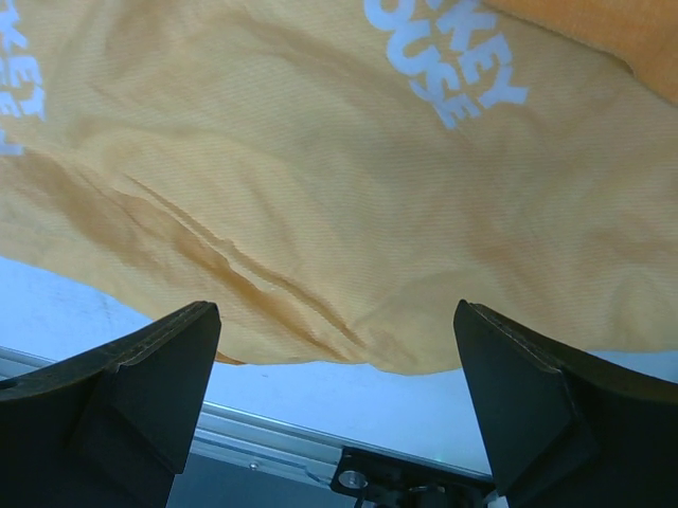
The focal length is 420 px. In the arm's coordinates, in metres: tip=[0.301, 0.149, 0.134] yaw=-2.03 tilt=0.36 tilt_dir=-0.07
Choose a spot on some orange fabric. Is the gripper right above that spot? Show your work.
Orange fabric: pixel (350, 180)
Spot straight below the gripper: (355, 199)
Error right in the image ≈ -0.004 m
Error up in the image ≈ 0.009 m
Image right, in the arm's axes = (cos(yaw), sin(yaw)) = (cos(-2.03), sin(-2.03)) = (-0.443, -0.896)
Image up, in the arm's axes = (-sin(yaw), cos(yaw)) = (0.896, -0.443)
Move = error right · image right + error up · image up = -0.004 · (-0.443, -0.896) + 0.009 · (0.896, -0.443) = (0.010, 0.000) m
Target = tip + move = (0.301, 0.149) + (0.010, 0.000) = (0.311, 0.149) m
Distance to move = √(0.010² + 0.000²) = 0.010 m
Lined up (within 0.02 m)? 0.010 < 0.02, so yes
